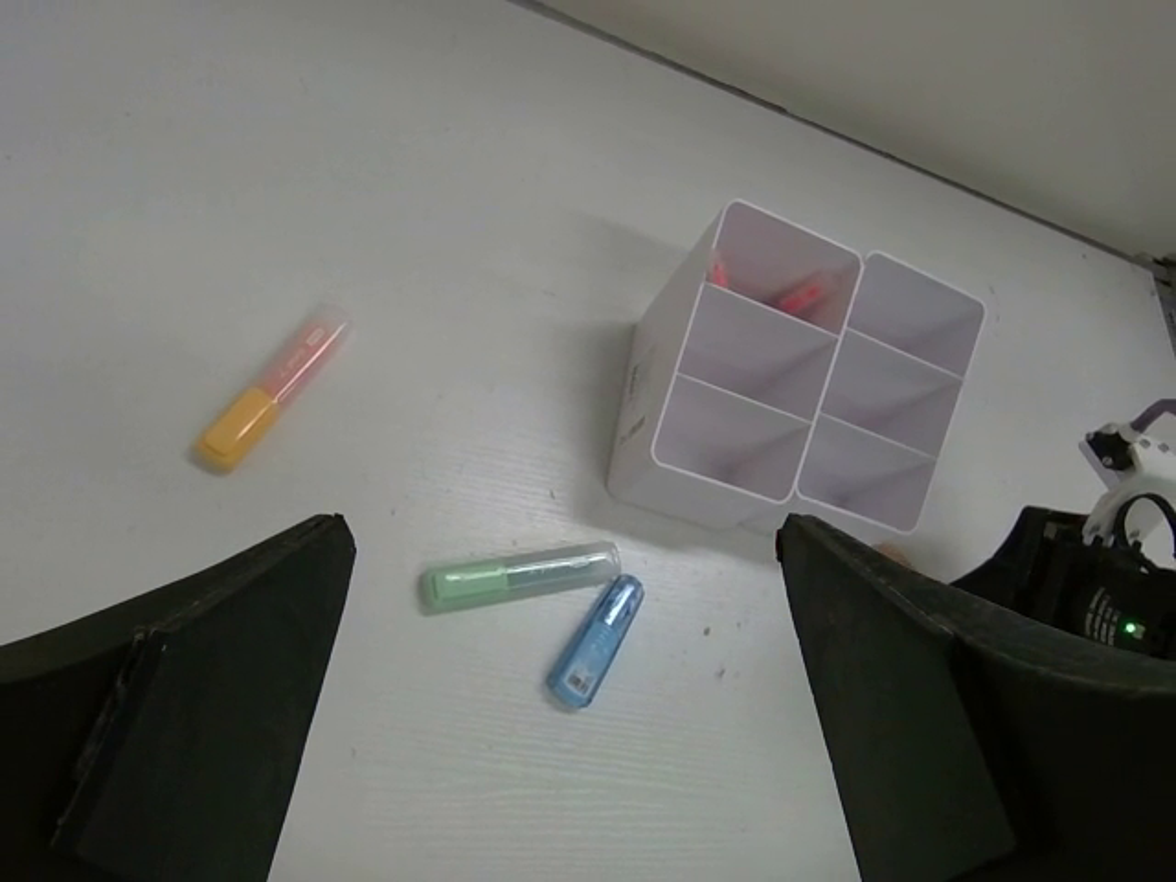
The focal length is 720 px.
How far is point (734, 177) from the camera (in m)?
0.61
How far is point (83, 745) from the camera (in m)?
0.07
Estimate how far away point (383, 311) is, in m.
0.45
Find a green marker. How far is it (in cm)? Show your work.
Location: (460, 587)
Opposite edges: (423, 591), (619, 561)
Size in pixels = √((619 − 423)² + (591 − 561)²) = 198 px
Actual size ≈ 11.9 cm
Depth = focal length × actual size ÷ size in pixels = 720 × 11.9 ÷ 198 = 43.3 cm
